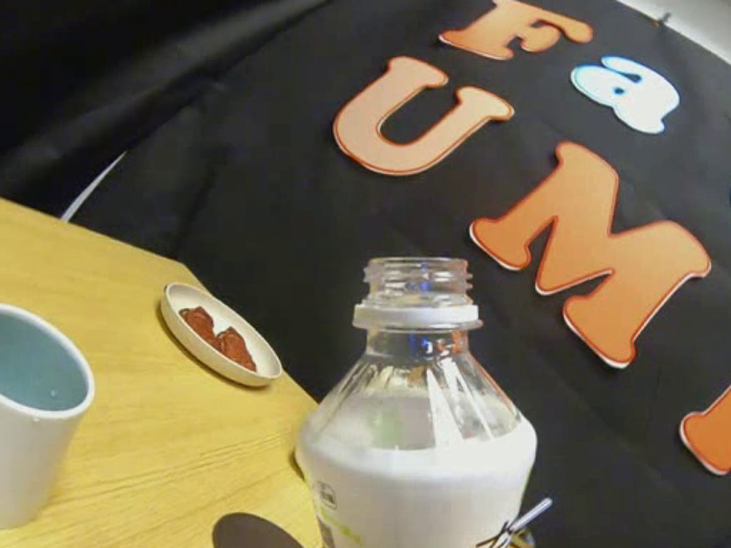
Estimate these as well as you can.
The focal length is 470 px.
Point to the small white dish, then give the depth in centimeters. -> (222, 334), 53.0 centimetres
